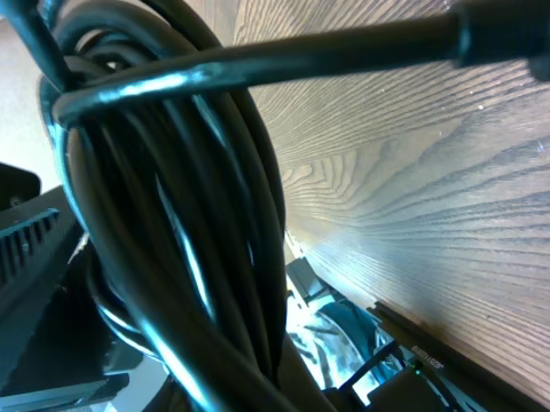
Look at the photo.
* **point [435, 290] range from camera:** 0.302 metres
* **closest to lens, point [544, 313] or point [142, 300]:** point [142, 300]
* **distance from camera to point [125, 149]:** 0.075 metres
